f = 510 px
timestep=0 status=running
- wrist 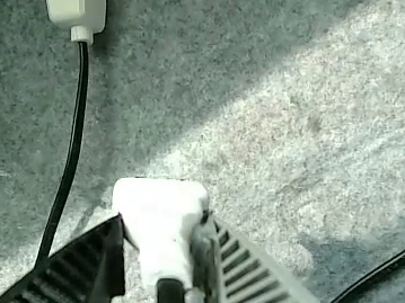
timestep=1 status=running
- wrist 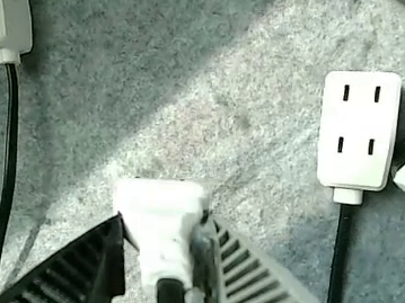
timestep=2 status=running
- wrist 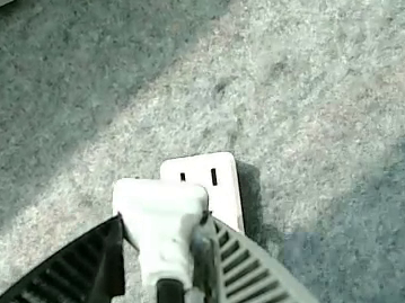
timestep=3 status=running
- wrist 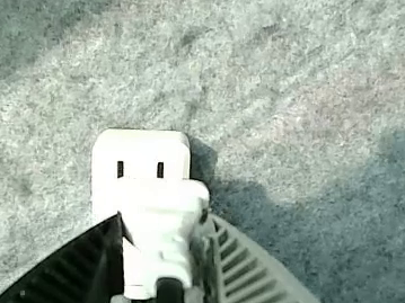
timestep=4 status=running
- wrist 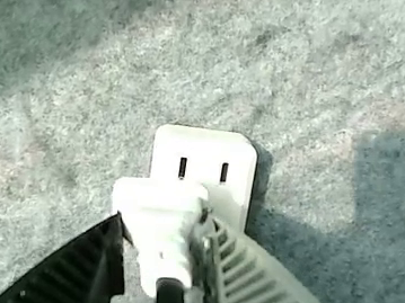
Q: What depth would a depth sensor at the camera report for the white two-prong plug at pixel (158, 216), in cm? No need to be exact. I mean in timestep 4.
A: Depth: 13 centimeters.
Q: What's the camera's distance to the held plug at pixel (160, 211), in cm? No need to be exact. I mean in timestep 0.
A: 13 centimeters from the camera.
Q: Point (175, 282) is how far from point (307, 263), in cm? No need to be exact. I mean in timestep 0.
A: They're about 14 centimeters apart.
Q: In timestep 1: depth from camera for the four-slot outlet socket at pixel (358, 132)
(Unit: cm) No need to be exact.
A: It's 23 centimeters away.
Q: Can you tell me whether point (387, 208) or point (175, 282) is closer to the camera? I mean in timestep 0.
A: It looks like point (175, 282) is nearer.
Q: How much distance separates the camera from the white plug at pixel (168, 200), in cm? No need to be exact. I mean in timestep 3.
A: Estimated at 14 centimeters.
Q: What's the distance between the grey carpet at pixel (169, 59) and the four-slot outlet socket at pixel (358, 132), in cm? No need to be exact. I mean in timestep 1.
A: approx 9 centimeters
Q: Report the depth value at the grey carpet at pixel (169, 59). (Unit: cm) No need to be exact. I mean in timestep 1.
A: I'd say 25 centimeters.
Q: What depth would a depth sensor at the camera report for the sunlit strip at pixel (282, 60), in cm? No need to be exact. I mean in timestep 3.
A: It's 17 centimeters away.
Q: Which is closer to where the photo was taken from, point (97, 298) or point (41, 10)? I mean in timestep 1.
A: Point (97, 298), by the look of it.
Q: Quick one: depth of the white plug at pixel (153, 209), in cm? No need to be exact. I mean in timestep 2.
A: 13 centimeters.
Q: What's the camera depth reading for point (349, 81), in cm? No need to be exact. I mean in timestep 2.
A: Maybe 22 centimeters.
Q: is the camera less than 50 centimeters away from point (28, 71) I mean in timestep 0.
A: yep
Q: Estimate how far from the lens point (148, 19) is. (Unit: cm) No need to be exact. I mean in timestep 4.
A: It's roughly 15 centimeters from the lens.
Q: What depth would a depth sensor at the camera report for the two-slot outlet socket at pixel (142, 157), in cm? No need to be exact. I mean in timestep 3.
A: About 16 centimeters.
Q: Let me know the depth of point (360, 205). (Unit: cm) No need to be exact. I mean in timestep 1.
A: The camera is 24 centimeters from point (360, 205).
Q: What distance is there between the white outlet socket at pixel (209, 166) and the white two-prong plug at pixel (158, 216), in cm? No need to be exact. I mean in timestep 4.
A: Roughly 4 centimeters.
